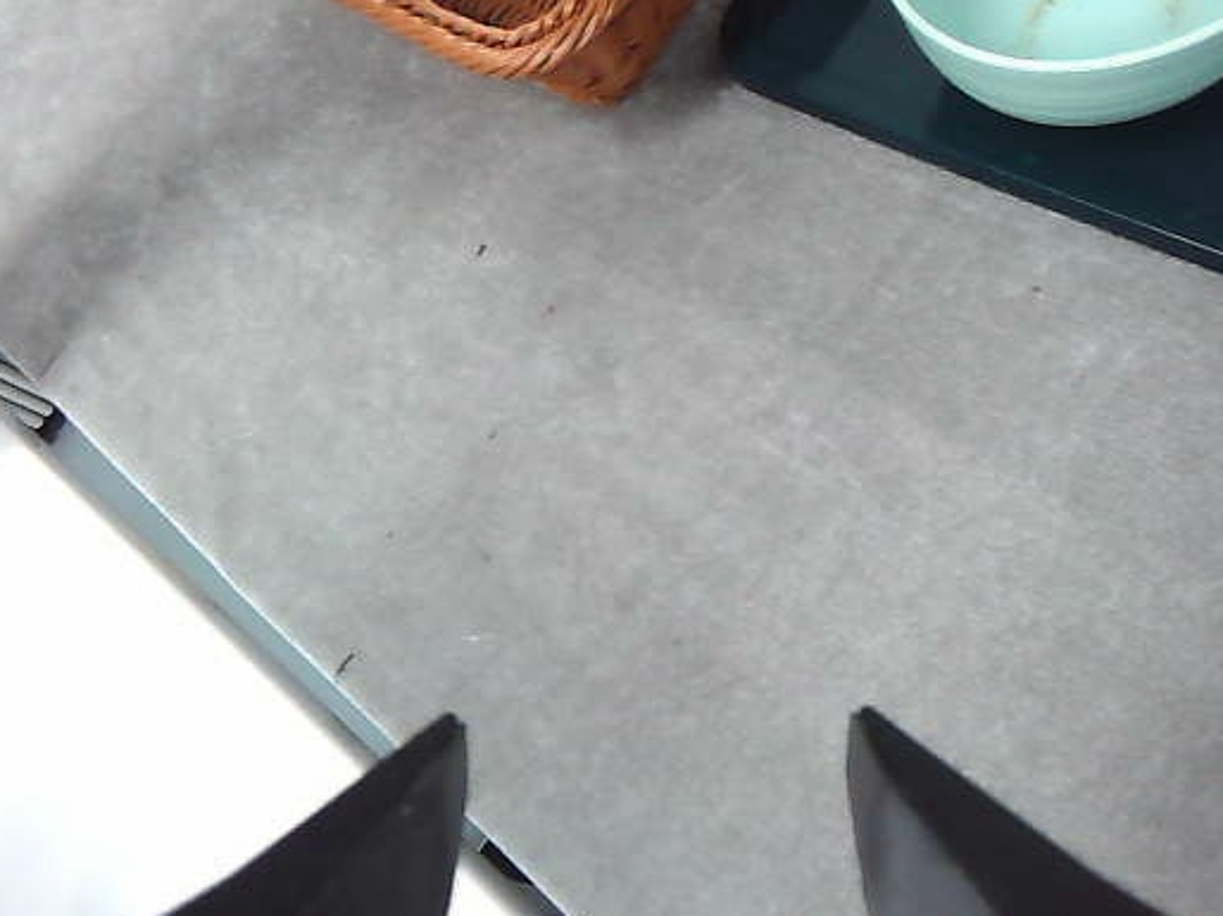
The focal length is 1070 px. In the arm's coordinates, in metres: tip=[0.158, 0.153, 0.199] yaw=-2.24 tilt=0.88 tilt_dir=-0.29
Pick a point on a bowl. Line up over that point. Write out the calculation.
Bowl: pixel (1083, 17)
Going straight down, the gripper lands at: (935, 876)
Gap right in the image ≈ 0.073 m
Gap up in the image ≈ 0.248 m
Image right, in the arm's axes = (cos(yaw), sin(yaw)) = (cos(-2.24), sin(-2.24)) = (-0.620, -0.784)
Image up, in the arm's axes = (-sin(yaw), cos(yaw)) = (0.784, -0.620)
Move = gap right × image right + gap up × image up = 0.073 × (-0.620, -0.784) + 0.248 × (0.784, -0.620) = (0.149, -0.211) m
Target = tip + move = (0.158, 0.153) + (0.149, -0.211) = (0.307, -0.058) m
Distance to move = √(0.149² + (-0.211)²) = 0.258 m
Lined up to begin with (within 0.02 m)? 0.258 ≥ 0.02, so no
